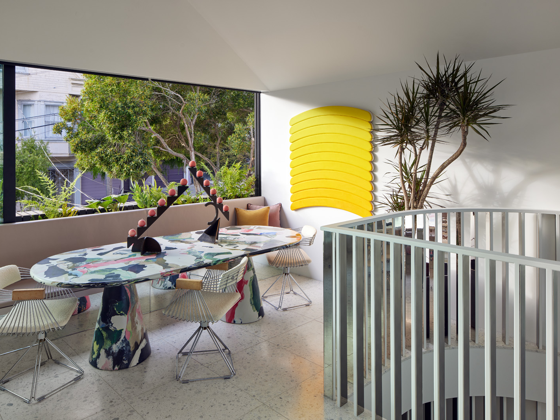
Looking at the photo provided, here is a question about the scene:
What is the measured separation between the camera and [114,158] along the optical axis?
767 centimetres

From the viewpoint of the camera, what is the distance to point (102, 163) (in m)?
7.70

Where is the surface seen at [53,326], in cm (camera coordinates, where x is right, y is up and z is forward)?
(-157, -81, 279)

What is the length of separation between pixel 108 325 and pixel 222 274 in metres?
0.97

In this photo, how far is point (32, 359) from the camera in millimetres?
3308

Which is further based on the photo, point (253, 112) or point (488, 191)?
point (253, 112)

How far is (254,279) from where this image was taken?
4146 millimetres

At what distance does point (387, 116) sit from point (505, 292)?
1.95 meters

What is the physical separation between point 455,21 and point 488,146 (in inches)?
47.1

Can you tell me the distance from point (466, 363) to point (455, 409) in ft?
10.0

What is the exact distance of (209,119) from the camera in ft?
29.0

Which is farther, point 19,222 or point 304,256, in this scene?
point 304,256

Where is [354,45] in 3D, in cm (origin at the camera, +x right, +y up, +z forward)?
(79, 175, 426)

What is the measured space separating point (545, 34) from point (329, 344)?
3023 mm

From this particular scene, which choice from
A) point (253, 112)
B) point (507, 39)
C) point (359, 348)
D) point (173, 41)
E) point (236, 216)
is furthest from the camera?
point (253, 112)

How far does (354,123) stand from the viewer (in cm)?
493

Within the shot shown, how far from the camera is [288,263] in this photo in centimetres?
464

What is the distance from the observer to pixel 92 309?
436 centimetres

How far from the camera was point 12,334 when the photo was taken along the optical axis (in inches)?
114

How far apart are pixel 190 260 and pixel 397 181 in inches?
102

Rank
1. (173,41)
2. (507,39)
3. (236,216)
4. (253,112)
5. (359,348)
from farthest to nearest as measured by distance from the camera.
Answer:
(253,112)
(236,216)
(173,41)
(507,39)
(359,348)

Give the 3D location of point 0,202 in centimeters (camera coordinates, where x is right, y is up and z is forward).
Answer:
(-278, 7, 401)

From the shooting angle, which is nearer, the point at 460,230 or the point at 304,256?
the point at 460,230
